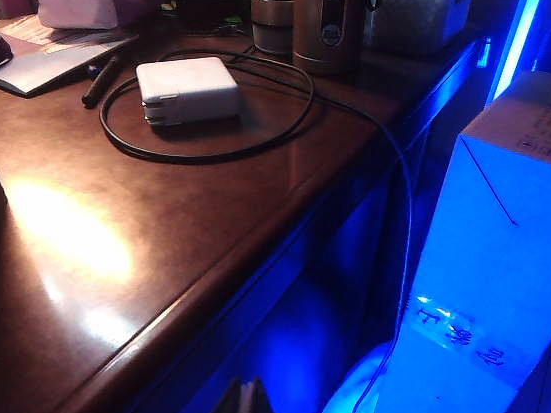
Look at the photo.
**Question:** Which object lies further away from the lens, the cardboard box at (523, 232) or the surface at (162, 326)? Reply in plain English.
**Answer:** the cardboard box at (523, 232)

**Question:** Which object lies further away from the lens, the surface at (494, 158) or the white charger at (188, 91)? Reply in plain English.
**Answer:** the white charger at (188, 91)

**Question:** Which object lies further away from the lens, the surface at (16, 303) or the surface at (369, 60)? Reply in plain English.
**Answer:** the surface at (369, 60)

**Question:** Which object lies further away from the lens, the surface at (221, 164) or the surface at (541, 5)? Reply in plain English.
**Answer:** the surface at (541, 5)

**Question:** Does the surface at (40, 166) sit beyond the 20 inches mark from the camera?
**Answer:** No

